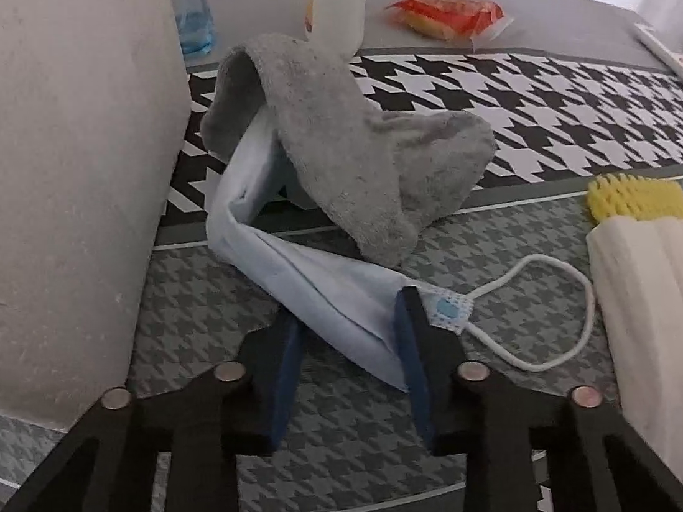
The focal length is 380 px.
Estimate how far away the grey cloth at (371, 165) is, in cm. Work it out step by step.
Actual size: about 10.0 cm
Opposite edges: (214, 98), (460, 204)
Size in pixels = sqrt((460 - 214)^2 + (204 - 98)^2) = 268 px
Depth = focal length * actual size / size in pixels = 380 * 10.0 / 268 = 14.2 cm
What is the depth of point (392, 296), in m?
0.106
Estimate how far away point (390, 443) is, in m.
0.102
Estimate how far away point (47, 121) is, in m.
0.072
